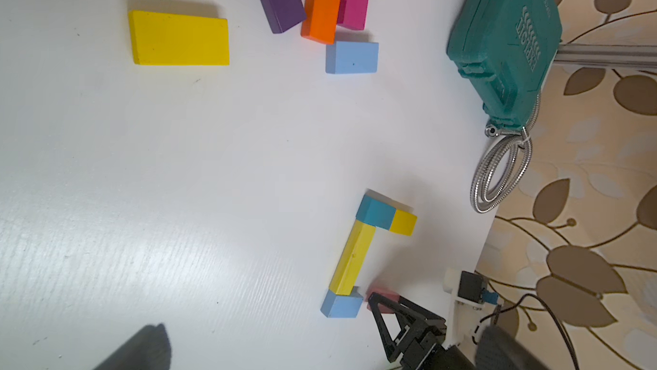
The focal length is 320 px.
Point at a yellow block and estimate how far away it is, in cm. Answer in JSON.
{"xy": [172, 39], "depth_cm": 20.6}
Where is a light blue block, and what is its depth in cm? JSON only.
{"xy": [351, 57], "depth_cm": 30.8}
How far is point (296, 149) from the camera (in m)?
0.310
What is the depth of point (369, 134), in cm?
37.4
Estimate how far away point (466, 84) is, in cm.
48.8
